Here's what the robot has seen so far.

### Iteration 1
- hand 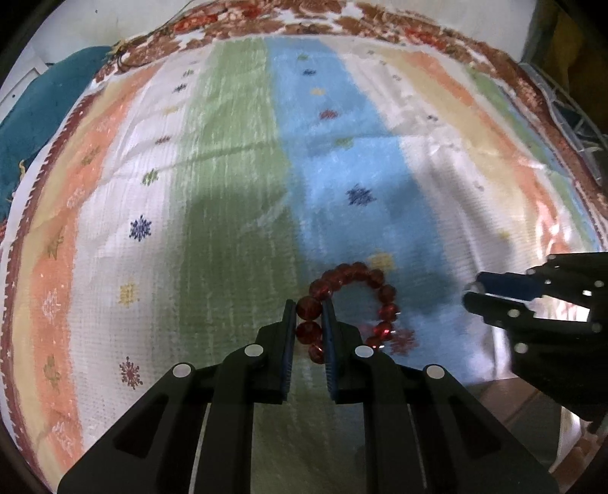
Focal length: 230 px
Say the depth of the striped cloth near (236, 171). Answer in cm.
18.8
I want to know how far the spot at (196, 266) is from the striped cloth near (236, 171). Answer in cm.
8.9

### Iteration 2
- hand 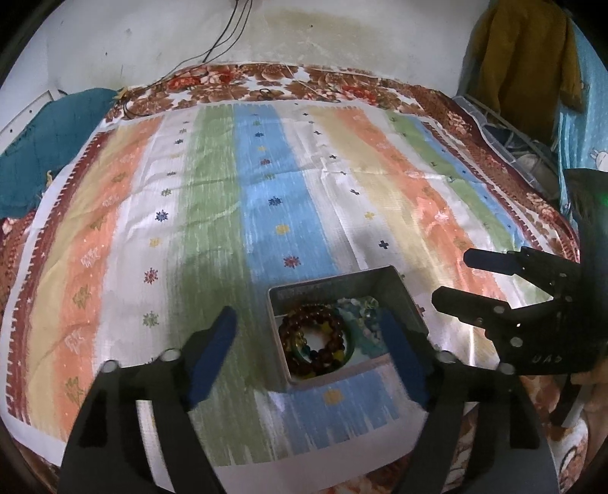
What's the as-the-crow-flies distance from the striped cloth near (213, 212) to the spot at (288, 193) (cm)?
12.8
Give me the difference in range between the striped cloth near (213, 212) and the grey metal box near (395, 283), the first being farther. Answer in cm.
9.5

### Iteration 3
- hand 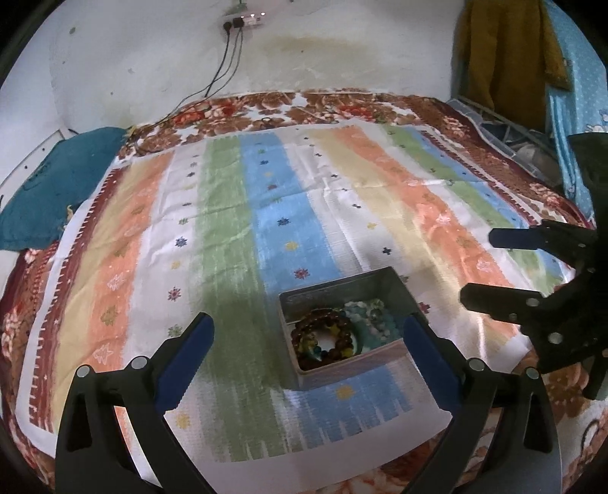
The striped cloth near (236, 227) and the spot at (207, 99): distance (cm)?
78.2
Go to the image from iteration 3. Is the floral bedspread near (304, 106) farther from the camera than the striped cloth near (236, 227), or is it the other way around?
floral bedspread
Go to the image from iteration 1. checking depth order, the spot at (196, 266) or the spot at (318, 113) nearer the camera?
spot at (196, 266)
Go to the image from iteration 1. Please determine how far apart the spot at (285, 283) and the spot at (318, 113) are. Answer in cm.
18.9
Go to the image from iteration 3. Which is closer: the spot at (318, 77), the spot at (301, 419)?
spot at (301, 419)
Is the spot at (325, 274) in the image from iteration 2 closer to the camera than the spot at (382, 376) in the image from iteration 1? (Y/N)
N
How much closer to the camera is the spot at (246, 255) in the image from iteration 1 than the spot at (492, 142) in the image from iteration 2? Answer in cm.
66.3
